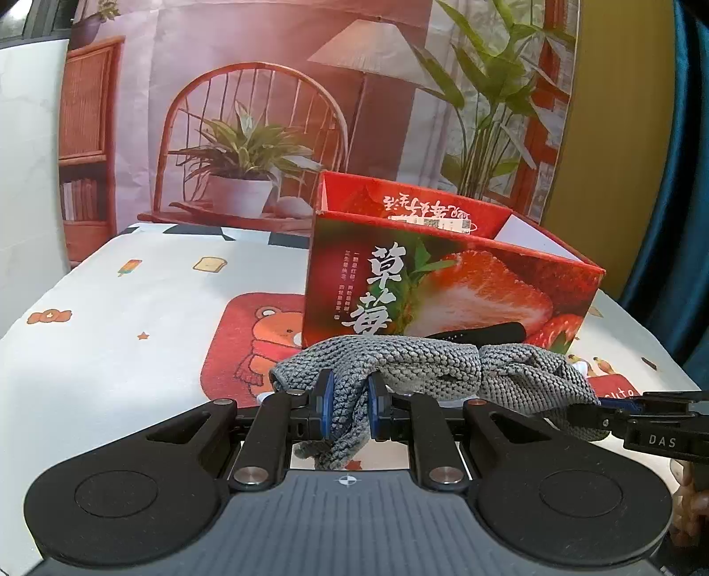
How far does the spot at (182, 176) lie from the point of view of this shot in cm? No need to be exact. Say it as you would aloud.
=> sixty-two centimetres
How far does the spot at (527, 430) lie from the point of view of this shot in cm? No need to be exact. Say it as you would aloud.
=> eight centimetres
How far does the spot at (500, 214) lie from the point of view of this shot in cm? No need to be exact. Say it as you would aloud.
=> forty-seven centimetres
How far does the spot at (549, 144) lie from the point of view of this shot in cm? No need to be exact. Say it as you would aloud.
=> sixty-three centimetres
How far does the spot at (510, 49) lie from the point of view of this shot in cm? No need to be exact. Say it as you would aloud.
=> fifty-one centimetres
How far does the spot at (149, 135) lie from the point of view of this shot in cm? No need to be exact. Say it as you would aloud.
=> fifty-six centimetres
